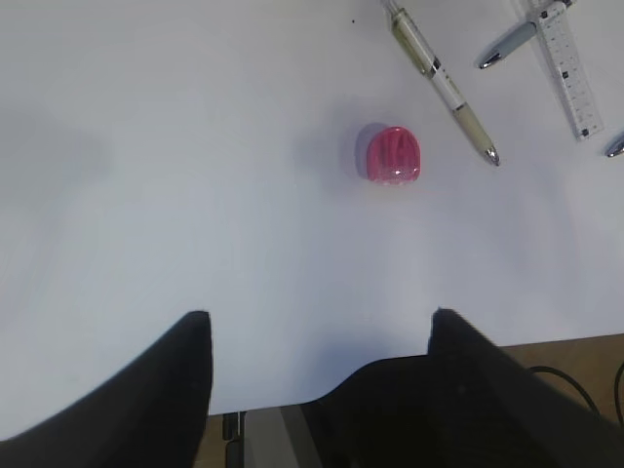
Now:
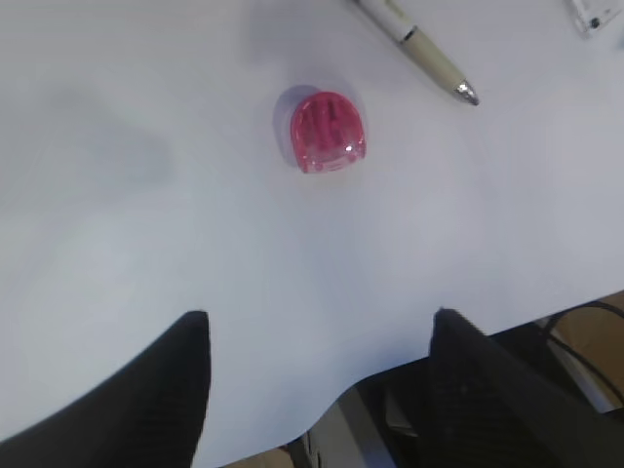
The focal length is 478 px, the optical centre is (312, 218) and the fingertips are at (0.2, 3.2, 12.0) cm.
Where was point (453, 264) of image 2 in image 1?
[463, 279]
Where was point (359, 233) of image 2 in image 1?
[398, 238]
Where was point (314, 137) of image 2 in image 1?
[384, 157]
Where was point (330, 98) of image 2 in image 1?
[402, 133]
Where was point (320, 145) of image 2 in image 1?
[387, 163]
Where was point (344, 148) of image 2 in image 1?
[404, 169]
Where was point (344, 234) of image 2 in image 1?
[387, 236]
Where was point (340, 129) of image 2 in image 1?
[404, 156]
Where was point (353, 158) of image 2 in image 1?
[408, 179]
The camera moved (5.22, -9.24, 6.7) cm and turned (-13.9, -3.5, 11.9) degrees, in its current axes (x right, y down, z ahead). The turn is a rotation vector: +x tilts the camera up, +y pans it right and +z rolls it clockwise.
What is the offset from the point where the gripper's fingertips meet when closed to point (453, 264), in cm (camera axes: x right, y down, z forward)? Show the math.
Match in image 1: (463, 279)
Lens distortion: small
With the camera's turn undone = (463, 279) rotated by (13.9, 3.5, -11.9) degrees = (494, 127)
Disparity in y = 127 - 264 = -137 px
Pixels from centre = 127 - 218 = -91 px
Depth = (focal length × move down - pixels from centre × move ahead) / disparity = (478 × (-9.24) - (-91) × 6.7) / (-137) = (-4416.72 - (-609.7)) / (-137) = -3807.02 / (-137) = 27.8 cm
Right of the camera = (x - centre x) × depth / focal length = (453 - 312) × 27.8 / 478 = 8.2 cm
Down from the camera = (y - centre y) × depth / focal length = (264 - 218) × 27.8 / 478 = 2.7 cm
From the fingertips = (right, down, depth) - fingertips = (8.2, 2.7, 27.8) - (0.2, 3.2, 12.0) = (8.0, -0.5, 15.8) cm
Would closing now pinch that exact spot? no
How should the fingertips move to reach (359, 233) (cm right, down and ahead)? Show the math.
Match in image 1: (398, 238)
Lens distortion: small
With the camera's turn undone = (398, 238) rotated by (13.9, 3.5, -11.9) degrees = (421, 99)
Disparity in y = 99 - 233 = -134 px
Pixels from centre = 99 - 218 = -119 px
Depth = (focal length × move down - pixels from centre × move ahead) / disparity = (478 × (-9.24) - (-119) × 6.7) / (-134) = (-4416.72 - (-797.3)) / (-134) = -3619.42 / (-134) = 27.0 cm
Right of the camera = (x - centre x) × depth / focal length = (359 - 312) × 27.0 / 478 = 2.7 cm
Down from the camera = (y - centre y) × depth / focal length = (233 - 218) × 27.0 / 478 = 0.8 cm
From the fingertips = (right, down, depth) - fingertips = (2.7, 0.8, 27.0) - (0.2, 3.2, 12.0) = (2.5, -2.4, 15.0) cm
Would closing now pinch that exact spot? no
